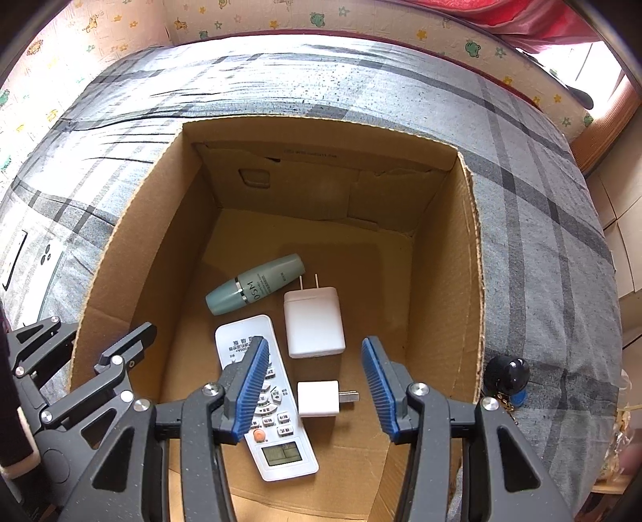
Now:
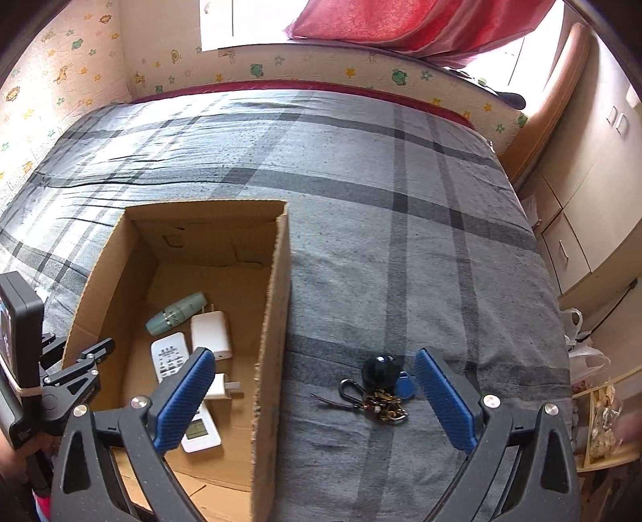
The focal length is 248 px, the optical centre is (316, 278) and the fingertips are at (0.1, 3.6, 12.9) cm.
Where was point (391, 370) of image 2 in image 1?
[522, 377]
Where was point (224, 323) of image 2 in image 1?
[337, 304]
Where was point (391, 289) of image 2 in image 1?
[512, 279]
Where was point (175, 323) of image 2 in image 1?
[253, 298]
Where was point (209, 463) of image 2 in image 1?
[294, 489]
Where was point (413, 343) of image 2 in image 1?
[530, 344]
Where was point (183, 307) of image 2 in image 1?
[269, 276]
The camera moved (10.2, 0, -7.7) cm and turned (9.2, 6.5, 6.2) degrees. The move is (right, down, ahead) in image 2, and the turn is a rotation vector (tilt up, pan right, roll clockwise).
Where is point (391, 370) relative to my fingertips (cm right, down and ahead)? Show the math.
Match in image 1: (522, 377)
Lens distortion: too large to triangulate
Depth by eye ~ 23.5 cm
Right of the camera ~ 7.7 cm
Down from the camera ~ 9.4 cm
Offset = (right, down, depth) - fingertips = (7.7, 9.4, 23.5) - (0.1, 3.6, 12.9) = (7.6, 5.8, 10.6) cm
Would the fingertips close on that exact spot? no
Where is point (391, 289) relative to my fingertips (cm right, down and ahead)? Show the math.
Match in image 1: (512, 279)
Lens distortion: too large to triangulate
Depth by eye ~ 31.9 cm
Right of the camera ~ 9.9 cm
Down from the camera ~ 1.5 cm
Offset = (right, down, depth) - fingertips = (9.9, 1.5, 31.9) - (0.1, 3.6, 12.9) = (9.8, -2.1, 19.0) cm
Would the fingertips close on that exact spot? no
